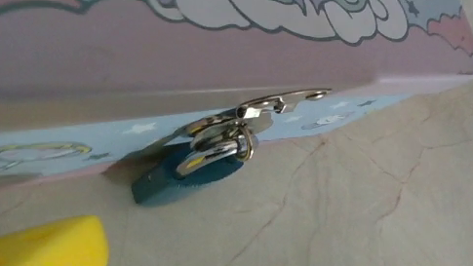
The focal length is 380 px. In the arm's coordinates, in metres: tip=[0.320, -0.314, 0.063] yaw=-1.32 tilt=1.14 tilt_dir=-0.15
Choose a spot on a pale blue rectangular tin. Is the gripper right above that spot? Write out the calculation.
Pale blue rectangular tin: at (279, 42)
Going straight down, the gripper lands at: (208, 256)
Offset right in the picture ≈ -0.028 m (measured in the arm's xy plane; from this camera angle, the point appears right of the landing spot)
Offset up in the picture ≈ 0.029 m
Picture right, in the arm's axes = (cos(yaw), sin(yaw)) = (cos(-1.32), sin(-1.32)) = (0.248, -0.969)
Picture up, in the arm's axes = (-sin(yaw), cos(yaw)) = (0.969, 0.248)
Move = offset right * picture right + offset up * picture up = -0.028 * (0.248, -0.969) + 0.029 * (0.969, 0.248) = (0.021, 0.034) m
Target = tip + move = (0.320, -0.314) + (0.021, 0.034) = (0.341, -0.280) m
Distance to move = sqrt(0.021^2 + 0.034^2) = 0.040 m
Lined up (within 0.02 m)? 0.040 >= 0.02, so no
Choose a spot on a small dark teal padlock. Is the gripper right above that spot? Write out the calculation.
Small dark teal padlock: at (172, 180)
Going straight down, the gripper lands at: (208, 256)
Offset right in the picture ≈ -0.024 m
Offset up in the picture ≈ 0.014 m
Picture right, in the arm's axes = (cos(yaw), sin(yaw)) = (cos(-1.32), sin(-1.32)) = (0.248, -0.969)
Picture up, in the arm's axes = (-sin(yaw), cos(yaw)) = (0.969, 0.248)
Move = offset right * picture right + offset up * picture up = -0.024 * (0.248, -0.969) + 0.014 * (0.969, 0.248) = (0.008, 0.027) m
Target = tip + move = (0.320, -0.314) + (0.008, 0.027) = (0.328, -0.287) m
Distance to move = sqrt(0.008^2 + 0.027^2) = 0.028 m
Lined up (within 0.02 m)? 0.028 >= 0.02, so no
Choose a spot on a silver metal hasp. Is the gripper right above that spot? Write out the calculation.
Silver metal hasp: at (275, 101)
Going straight down, the gripper lands at: (208, 256)
Offset right in the picture ≈ -0.021 m (measured in the arm's xy plane; from this camera angle, the point appears right of the landing spot)
Offset up in the picture ≈ 0.021 m
Picture right, in the arm's axes = (cos(yaw), sin(yaw)) = (cos(-1.32), sin(-1.32)) = (0.248, -0.969)
Picture up, in the arm's axes = (-sin(yaw), cos(yaw)) = (0.969, 0.248)
Move = offset right * picture right + offset up * picture up = -0.021 * (0.248, -0.969) + 0.021 * (0.969, 0.248) = (0.015, 0.026) m
Target = tip + move = (0.320, -0.314) + (0.015, 0.026) = (0.335, -0.288) m
Distance to move = sqrt(0.015^2 + 0.026^2) = 0.030 m
Lined up (within 0.02 m)? 0.030 >= 0.02, so no
